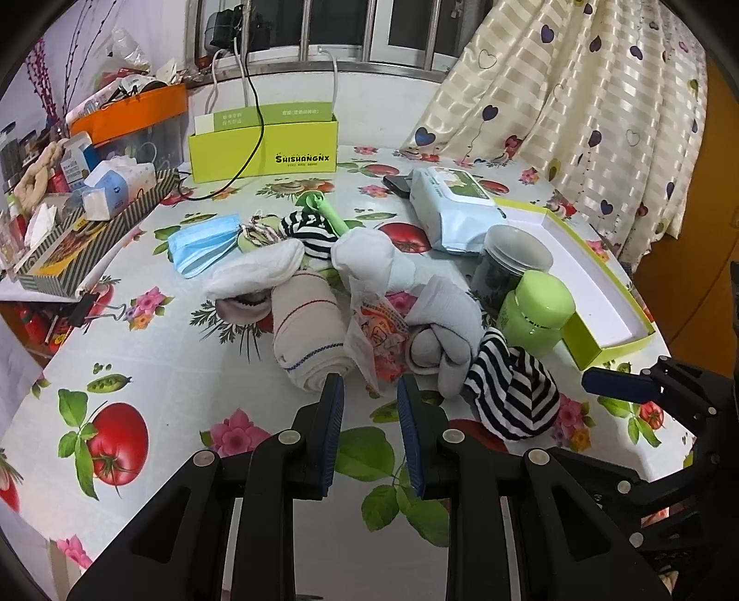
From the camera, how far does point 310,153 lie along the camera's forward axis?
43.3 centimetres

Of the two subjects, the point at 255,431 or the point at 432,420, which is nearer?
the point at 432,420

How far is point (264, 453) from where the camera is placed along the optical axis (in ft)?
0.227

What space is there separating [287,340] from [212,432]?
8.1 centimetres

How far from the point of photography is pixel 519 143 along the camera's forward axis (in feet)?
1.801

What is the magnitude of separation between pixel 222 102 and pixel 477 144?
621 millimetres

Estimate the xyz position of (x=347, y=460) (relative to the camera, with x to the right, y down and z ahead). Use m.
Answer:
(-0.012, 0.089, 0.152)

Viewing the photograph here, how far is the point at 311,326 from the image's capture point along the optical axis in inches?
6.41

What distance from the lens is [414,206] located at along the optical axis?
1.190 ft

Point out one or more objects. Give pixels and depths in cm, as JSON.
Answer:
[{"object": "beige rolled sock", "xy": [309, 333], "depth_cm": 16.0}, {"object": "lime box", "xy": [263, 144], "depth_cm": 40.0}, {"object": "printed plastic wrapper", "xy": [379, 338], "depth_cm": 17.8}, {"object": "blue face mask", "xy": [202, 243], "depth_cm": 24.8}]

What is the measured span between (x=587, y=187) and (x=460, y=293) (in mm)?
837

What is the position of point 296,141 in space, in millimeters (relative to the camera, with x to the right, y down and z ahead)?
(-119, -287, 410)

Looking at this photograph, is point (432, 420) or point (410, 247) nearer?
point (432, 420)

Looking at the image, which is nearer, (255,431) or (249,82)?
(255,431)

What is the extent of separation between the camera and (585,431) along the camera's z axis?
0.166 metres

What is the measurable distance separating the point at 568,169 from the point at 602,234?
319mm

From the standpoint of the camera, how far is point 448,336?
17.7 cm

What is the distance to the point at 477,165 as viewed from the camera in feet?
2.014
